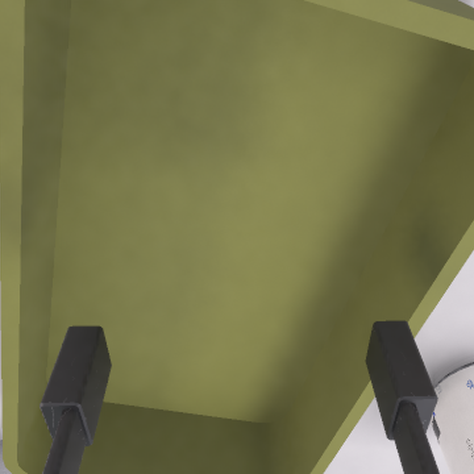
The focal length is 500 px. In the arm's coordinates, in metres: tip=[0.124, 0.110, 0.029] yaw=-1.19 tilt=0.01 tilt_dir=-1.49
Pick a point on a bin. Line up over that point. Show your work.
Bin: pixel (244, 208)
Where the gripper would land: (233, 182)
Error right in the image ≈ 0.004 m
Error up in the image ≈ -0.014 m
Image right, in the arm's axes = (cos(yaw), sin(yaw)) = (cos(-1.19), sin(-1.19)) = (0.372, -0.928)
Image up, in the arm's axes = (-sin(yaw), cos(yaw)) = (0.928, 0.372)
Move = error right × image right + error up × image up = 0.004 × (0.372, -0.928) + (-0.014) × (0.928, 0.372) = (-0.012, -0.009) m
New position = tip + move = (0.124, 0.110) + (-0.012, -0.009) = (0.112, 0.101) m
Length of the move = √((-0.012)² + (-0.009)²) = 0.015 m
Lined up already (within 0.02 m)? 0.015 < 0.02, so yes
